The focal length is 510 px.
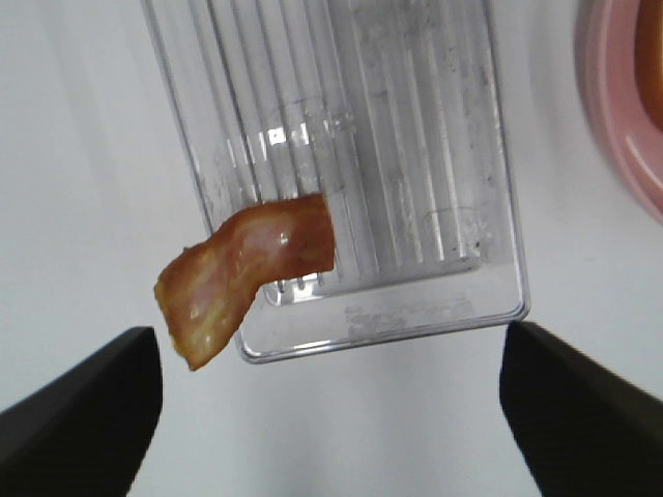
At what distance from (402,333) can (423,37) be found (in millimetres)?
141

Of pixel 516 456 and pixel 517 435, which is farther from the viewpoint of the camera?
pixel 516 456

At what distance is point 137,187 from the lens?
0.27 m

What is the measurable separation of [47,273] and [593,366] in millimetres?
270

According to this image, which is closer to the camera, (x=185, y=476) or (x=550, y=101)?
(x=550, y=101)

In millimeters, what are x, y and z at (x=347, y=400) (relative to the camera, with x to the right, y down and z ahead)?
(10, 100, 293)

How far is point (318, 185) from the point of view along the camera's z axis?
0.26m

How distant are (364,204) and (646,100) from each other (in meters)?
0.14

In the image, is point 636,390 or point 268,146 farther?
point 268,146

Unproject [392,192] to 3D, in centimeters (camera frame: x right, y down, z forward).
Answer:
(3.2, -1.7, 26.4)

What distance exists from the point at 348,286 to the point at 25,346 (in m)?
0.18

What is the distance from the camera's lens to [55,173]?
10.36 inches

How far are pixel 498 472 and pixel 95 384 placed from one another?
0.28 metres

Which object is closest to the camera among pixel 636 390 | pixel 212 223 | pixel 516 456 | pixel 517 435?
pixel 636 390

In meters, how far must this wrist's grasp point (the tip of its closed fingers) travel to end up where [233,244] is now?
0.12

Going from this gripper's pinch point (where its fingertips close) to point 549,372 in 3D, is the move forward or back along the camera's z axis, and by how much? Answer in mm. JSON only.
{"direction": "back", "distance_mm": 22}

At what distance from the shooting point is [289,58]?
0.25 meters

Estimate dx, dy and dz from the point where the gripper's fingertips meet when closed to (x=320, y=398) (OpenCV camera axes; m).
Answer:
(-0.005, 0.067, 0.172)

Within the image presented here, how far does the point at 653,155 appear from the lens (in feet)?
0.83

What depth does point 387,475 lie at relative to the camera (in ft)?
1.00

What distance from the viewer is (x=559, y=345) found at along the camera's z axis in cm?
10.4

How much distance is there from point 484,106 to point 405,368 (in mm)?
147

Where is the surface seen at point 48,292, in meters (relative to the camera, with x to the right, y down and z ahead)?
(-0.152, 0.036, 0.279)

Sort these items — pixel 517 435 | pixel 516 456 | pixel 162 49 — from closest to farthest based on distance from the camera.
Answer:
pixel 517 435
pixel 162 49
pixel 516 456

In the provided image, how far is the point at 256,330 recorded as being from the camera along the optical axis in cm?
28.3

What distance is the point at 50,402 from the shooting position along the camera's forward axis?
8.4 cm

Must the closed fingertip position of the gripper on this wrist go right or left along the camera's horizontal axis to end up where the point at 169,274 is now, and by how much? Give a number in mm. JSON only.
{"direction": "left", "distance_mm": 58}
